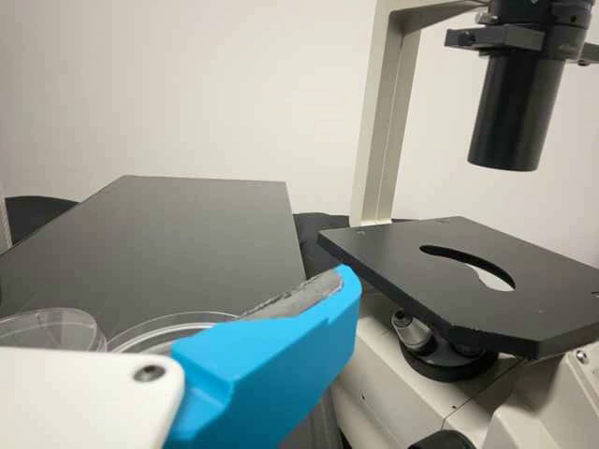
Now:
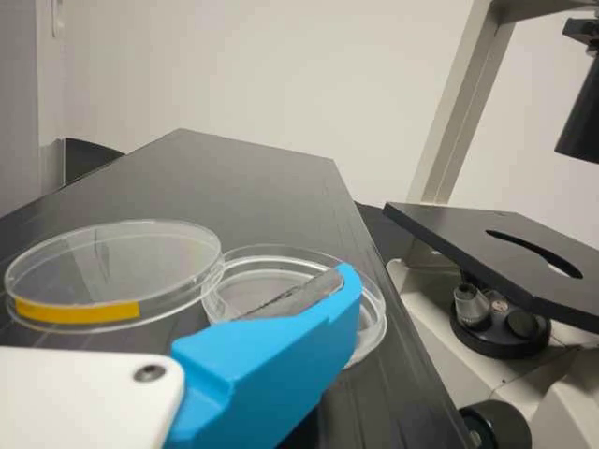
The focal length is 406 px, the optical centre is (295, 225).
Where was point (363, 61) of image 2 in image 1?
[311, 74]
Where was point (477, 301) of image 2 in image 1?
[416, 326]
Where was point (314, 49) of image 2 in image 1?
[260, 69]
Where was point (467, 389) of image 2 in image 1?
[421, 419]
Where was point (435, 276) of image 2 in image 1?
[384, 296]
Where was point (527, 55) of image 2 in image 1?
hidden
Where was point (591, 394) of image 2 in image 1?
[538, 414]
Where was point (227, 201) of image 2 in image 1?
[155, 254]
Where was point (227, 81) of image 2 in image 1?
[179, 114]
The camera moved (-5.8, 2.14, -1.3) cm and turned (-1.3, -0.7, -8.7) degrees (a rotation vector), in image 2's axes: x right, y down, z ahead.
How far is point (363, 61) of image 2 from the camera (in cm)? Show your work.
Match in image 1: (311, 74)
Lens distortion: small
Corrected for the turn = (311, 74) rotated by (1.3, 0.7, 8.7) degrees = (340, 68)
Shift in x = 340 − 363 = -23 px
Pixels from centre = 340 − 295 = 45 px
Depth = (focal length × move right − pixels from centre × move ahead) / shift = (406 × (-5.8) − 45 × (-1.3)) / (-23) = (-2354.8 − (-58.5)) / (-23) = -2296.3 / (-23) = 99.8 cm
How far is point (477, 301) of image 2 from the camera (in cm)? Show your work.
Match in image 1: (416, 326)
Lens distortion: small
Corrected for the turn = (416, 326) rotated by (1.3, 0.7, 8.7) degrees = (405, 334)
Shift in x = 405 − 477 = -72 px
Pixels from centre = 405 − 295 = 110 px
Depth = (focal length × move right − pixels from centre × move ahead) / shift = (406 × (-5.8) − 110 × (-1.3)) / (-72) = (-2354.8 − (-143)) / (-72) = -2211.8 / (-72) = 30.7 cm
